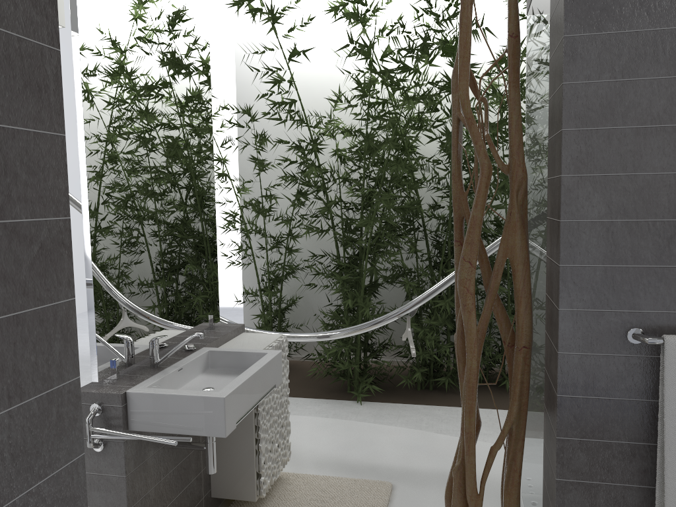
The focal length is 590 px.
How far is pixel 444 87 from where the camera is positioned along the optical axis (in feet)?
16.4

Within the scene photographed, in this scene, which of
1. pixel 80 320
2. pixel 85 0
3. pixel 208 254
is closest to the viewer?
pixel 85 0

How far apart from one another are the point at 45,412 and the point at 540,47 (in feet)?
6.86

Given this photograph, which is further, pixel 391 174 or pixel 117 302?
pixel 391 174

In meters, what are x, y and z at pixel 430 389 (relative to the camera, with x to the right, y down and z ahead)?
(0.83, 1.23, 5.29)

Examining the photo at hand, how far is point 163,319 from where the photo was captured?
2663 millimetres

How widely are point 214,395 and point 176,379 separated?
405 millimetres

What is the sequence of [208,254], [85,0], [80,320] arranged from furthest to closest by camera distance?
[80,320]
[208,254]
[85,0]

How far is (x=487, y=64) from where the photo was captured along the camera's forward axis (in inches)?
222

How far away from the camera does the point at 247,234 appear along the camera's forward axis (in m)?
5.86

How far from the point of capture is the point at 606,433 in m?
1.77

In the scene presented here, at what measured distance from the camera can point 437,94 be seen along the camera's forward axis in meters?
5.03

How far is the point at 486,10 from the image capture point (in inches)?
220

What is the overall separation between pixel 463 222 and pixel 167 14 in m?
1.70

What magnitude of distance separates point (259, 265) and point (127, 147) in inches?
158

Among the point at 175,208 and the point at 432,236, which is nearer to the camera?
the point at 175,208

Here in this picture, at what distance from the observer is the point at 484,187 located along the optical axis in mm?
1853

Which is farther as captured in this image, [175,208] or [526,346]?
[175,208]

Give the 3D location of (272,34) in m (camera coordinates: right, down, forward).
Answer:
(-0.67, -2.27, 6.07)

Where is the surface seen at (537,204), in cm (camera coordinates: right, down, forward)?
(80, -19, 234)

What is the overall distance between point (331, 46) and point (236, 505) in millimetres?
4539

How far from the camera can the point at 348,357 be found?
5.24 m

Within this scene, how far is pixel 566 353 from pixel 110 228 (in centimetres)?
170
